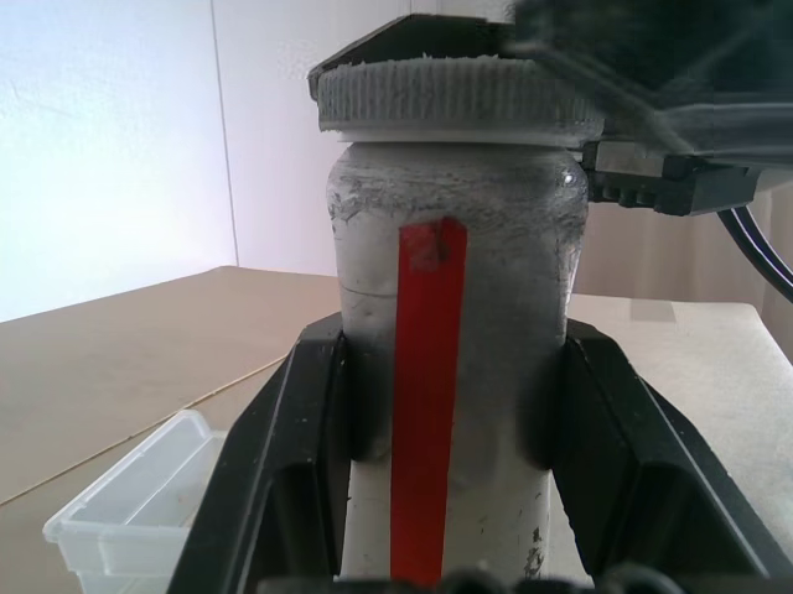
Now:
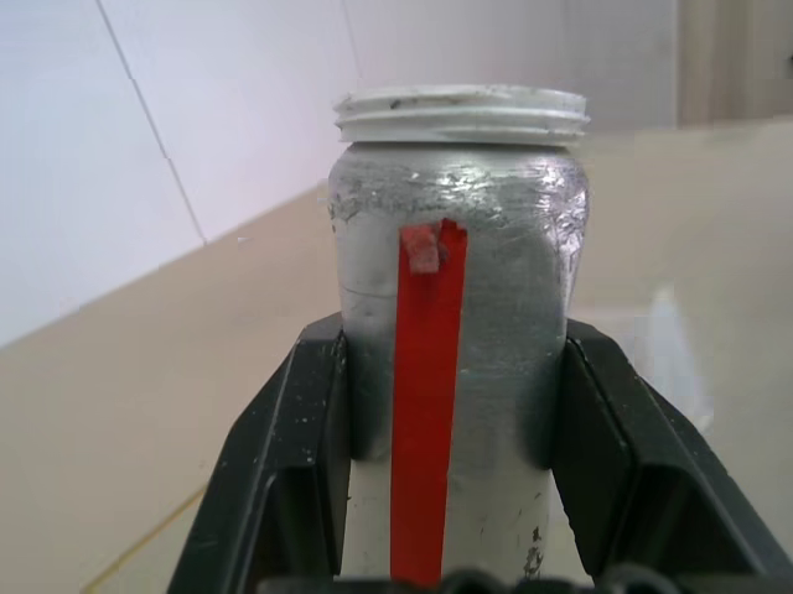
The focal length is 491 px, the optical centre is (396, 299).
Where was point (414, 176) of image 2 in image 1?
moved
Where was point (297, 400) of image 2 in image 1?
on the gripper
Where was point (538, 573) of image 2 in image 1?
on the gripper
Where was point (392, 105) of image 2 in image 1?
moved
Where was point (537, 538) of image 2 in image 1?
on the gripper
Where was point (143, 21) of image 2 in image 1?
[3, 74]
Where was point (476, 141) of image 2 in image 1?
moved
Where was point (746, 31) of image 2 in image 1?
hidden
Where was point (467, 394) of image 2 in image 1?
moved
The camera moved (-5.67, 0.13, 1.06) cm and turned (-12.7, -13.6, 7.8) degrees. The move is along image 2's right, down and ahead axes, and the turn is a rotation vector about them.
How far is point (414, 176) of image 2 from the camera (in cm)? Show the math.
Same point in image 1: it moved, so can't triangulate
Estimated depth ≈ 6.7 cm
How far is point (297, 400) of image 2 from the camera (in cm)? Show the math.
Same point in image 1: it moves with the camera, so can't triangulate
Estimated depth ≈ 6.7 cm
